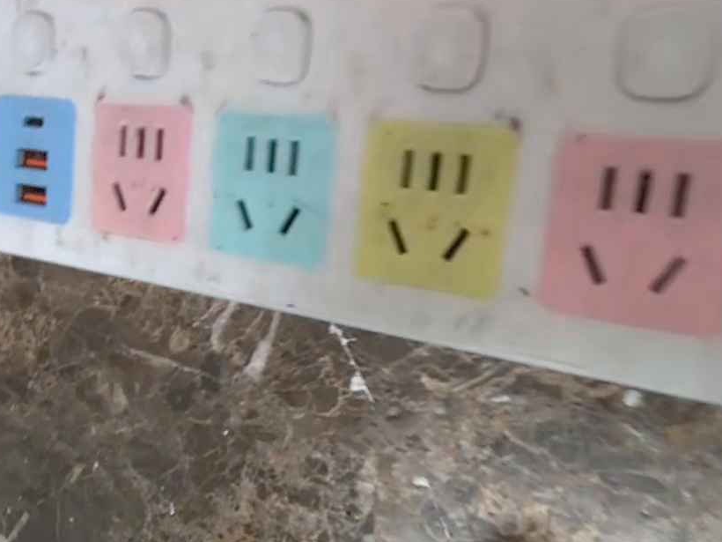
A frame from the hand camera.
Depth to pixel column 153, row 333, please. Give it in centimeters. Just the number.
20.3
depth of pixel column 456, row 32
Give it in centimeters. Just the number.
12.7
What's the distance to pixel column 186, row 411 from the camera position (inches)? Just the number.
7.8
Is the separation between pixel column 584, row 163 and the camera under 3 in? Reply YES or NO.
NO
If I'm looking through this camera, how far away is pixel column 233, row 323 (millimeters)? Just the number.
190
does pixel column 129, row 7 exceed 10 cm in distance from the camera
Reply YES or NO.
YES
